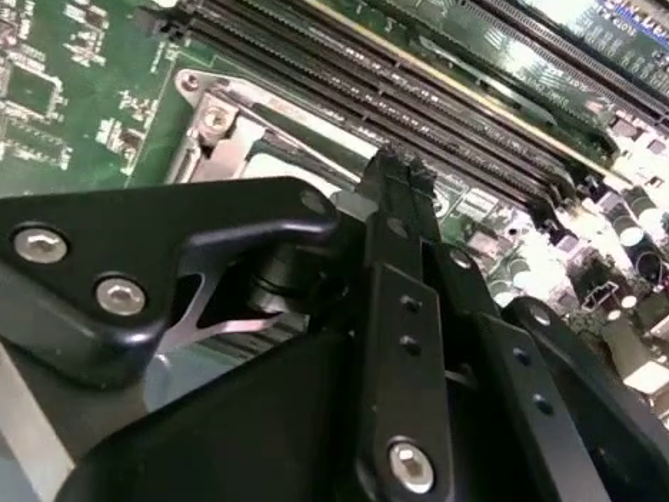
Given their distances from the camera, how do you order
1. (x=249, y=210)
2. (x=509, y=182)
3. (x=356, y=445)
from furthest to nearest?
(x=509, y=182), (x=249, y=210), (x=356, y=445)

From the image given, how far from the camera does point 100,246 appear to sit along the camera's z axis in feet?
0.255

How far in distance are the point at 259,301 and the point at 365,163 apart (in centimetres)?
9.6

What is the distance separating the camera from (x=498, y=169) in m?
0.194

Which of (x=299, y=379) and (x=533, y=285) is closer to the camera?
(x=299, y=379)

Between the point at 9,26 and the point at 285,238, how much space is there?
0.433ft

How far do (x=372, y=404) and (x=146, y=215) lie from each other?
4.5 centimetres

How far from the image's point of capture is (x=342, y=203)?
0.417ft

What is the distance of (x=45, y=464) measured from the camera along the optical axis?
0.223ft

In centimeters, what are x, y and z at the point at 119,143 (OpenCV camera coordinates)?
(-7.4, -3.7, 19.6)

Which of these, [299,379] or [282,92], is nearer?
[299,379]

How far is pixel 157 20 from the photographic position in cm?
15.1

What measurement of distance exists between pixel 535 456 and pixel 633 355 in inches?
6.81

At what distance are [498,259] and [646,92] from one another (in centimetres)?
8.0

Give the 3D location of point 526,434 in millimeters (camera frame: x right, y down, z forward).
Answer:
(25, 24, 75)

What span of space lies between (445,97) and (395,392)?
12.6 cm

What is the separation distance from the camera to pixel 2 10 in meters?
0.169

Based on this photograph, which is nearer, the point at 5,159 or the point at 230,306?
the point at 230,306

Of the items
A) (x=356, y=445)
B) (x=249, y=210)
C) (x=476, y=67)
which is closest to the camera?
(x=356, y=445)

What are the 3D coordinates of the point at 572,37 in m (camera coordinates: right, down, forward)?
(0.071, -0.064, 0.165)

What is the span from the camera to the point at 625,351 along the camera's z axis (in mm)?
223

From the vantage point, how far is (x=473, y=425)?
0.083 metres

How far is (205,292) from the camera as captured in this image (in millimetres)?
97
